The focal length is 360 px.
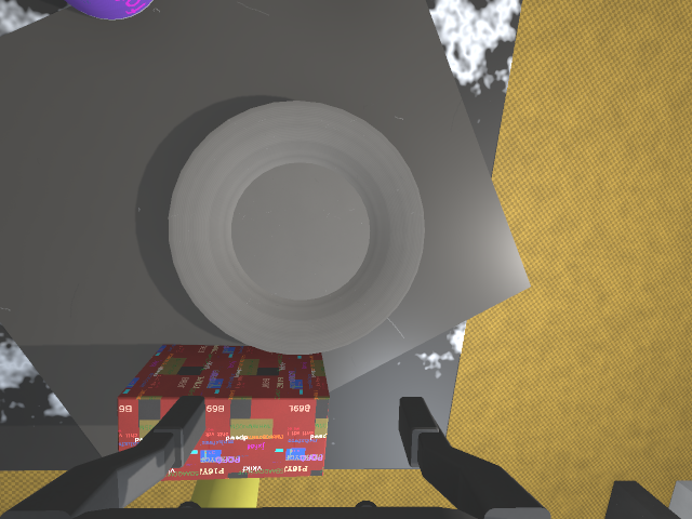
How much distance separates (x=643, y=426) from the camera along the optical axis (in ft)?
4.85

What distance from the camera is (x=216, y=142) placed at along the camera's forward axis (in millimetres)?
251

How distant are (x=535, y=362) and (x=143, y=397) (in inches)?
56.52

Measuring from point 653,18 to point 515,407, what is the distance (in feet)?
4.60

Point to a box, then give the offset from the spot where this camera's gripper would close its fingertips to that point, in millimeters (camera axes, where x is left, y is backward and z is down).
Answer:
(242, 410), offset (48, -93, 38)

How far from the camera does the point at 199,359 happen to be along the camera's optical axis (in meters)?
0.27

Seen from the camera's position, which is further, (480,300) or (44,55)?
(480,300)

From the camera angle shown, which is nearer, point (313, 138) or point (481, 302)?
point (313, 138)

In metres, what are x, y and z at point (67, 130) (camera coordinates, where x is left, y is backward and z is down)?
(0.192, -0.251, -0.089)

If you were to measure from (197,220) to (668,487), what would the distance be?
7.242 feet

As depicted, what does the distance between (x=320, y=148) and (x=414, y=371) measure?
0.20 metres

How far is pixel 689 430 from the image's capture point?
4.975 feet

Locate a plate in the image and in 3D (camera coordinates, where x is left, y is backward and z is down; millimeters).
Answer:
(296, 227), at (38, -281, -25)

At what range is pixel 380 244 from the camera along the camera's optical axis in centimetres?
28.9

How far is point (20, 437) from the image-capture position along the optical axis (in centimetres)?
28.3

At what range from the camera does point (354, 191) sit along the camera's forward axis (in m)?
0.28

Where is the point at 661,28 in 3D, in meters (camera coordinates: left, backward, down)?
(-1.037, -1.198, -0.759)

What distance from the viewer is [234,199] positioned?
0.27m

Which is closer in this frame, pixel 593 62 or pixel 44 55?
pixel 44 55
